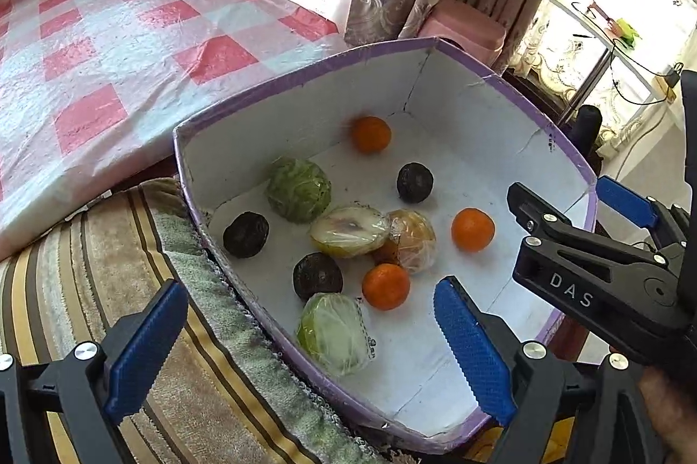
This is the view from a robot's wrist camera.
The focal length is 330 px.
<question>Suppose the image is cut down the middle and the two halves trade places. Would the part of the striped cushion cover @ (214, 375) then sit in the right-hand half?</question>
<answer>yes</answer>
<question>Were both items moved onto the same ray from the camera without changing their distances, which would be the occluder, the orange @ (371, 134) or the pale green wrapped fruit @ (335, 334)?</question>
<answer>the pale green wrapped fruit</answer>
